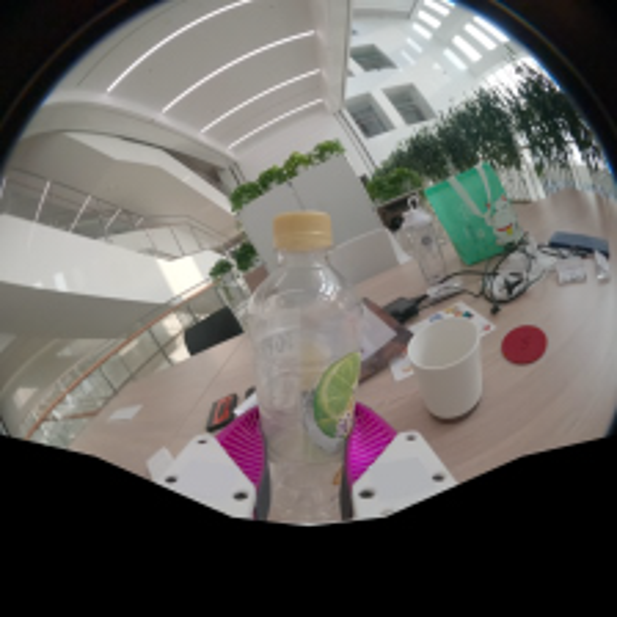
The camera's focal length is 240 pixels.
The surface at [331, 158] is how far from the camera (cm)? 259.1 cm.
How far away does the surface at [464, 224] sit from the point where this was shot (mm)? It's about 521 mm away.
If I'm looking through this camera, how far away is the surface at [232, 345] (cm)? I'd estimate 105.8 cm.
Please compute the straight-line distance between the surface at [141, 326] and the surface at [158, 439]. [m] Around 3.973 m, point to point.
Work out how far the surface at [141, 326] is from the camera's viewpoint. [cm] 356.9 cm, roughly.
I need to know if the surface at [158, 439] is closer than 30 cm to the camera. no
